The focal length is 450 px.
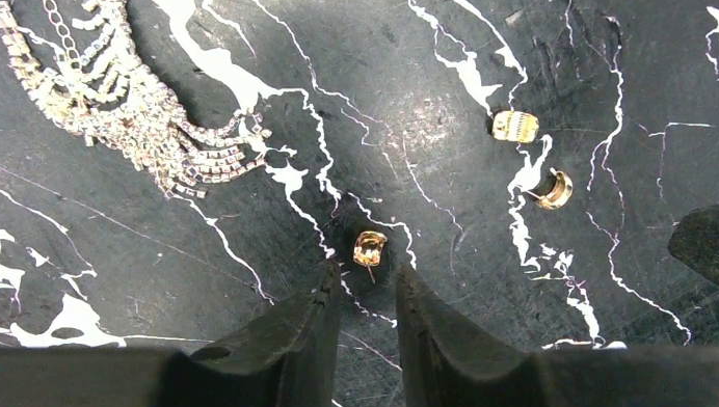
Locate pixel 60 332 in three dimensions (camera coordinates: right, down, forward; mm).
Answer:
(-101, 44, 153)

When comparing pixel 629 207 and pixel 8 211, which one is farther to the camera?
pixel 629 207

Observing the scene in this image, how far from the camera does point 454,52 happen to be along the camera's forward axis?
0.14m

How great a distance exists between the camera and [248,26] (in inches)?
5.02

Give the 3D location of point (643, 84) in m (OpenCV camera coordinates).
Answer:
(0.095, -0.040, 0.147)

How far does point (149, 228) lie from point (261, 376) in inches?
4.35

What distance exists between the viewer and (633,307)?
180 millimetres

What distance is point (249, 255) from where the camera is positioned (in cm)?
15.2

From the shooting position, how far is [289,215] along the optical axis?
148 millimetres

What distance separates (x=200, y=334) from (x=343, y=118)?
9.2 cm

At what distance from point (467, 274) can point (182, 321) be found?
0.10 m

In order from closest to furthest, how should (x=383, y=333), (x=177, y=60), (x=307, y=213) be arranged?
(x=177, y=60) < (x=307, y=213) < (x=383, y=333)

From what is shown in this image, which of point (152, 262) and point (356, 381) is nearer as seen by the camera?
point (152, 262)

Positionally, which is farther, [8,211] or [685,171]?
[685,171]

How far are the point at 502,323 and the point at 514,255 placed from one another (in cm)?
3.0

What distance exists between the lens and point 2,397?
0.03 m

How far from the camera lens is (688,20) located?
0.465 feet

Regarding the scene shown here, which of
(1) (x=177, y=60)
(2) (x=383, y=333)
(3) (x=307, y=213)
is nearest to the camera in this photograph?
(1) (x=177, y=60)

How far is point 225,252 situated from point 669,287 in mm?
176

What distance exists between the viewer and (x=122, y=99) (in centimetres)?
12.9

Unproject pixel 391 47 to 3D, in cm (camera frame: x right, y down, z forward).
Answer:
(1.0, -4.6, 13.4)

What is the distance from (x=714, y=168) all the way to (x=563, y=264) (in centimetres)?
6.6

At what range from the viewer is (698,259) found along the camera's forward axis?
100 millimetres
